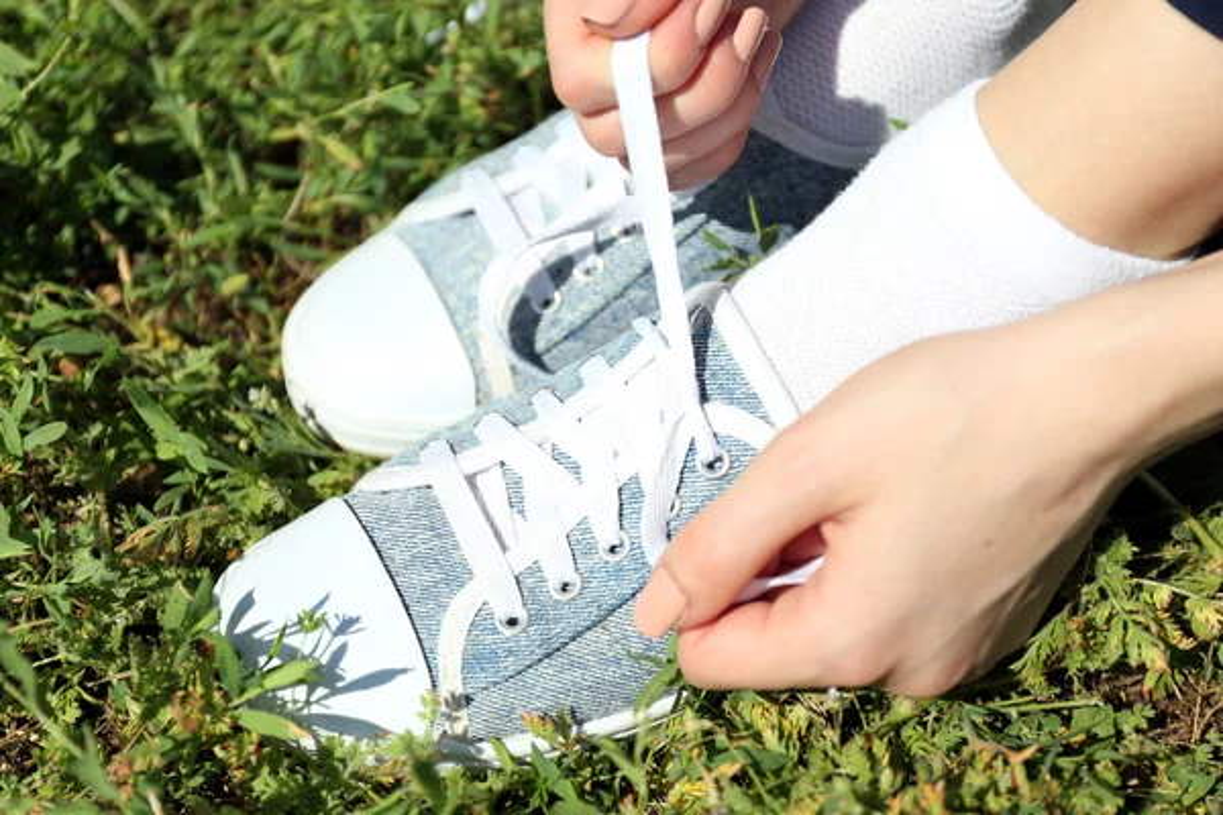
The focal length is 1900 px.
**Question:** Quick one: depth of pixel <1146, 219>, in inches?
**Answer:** Pixel <1146, 219> sits 21.1 in from the camera.

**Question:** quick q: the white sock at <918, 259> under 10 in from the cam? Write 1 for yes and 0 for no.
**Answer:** 0

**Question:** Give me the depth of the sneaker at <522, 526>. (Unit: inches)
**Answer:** Along the camera's viewing axis, the sneaker at <522, 526> is 22.8 in out.

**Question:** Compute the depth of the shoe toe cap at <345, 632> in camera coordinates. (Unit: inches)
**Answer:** Along the camera's viewing axis, the shoe toe cap at <345, 632> is 22.3 in out.

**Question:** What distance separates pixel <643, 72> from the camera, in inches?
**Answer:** In this image, the depth of pixel <643, 72> is roughly 20.9 in.

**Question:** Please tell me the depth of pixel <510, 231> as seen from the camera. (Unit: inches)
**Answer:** The range from the camera to pixel <510, 231> is 26.2 in.

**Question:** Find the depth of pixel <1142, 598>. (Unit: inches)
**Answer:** The picture puts pixel <1142, 598> at a depth of 22.2 in.

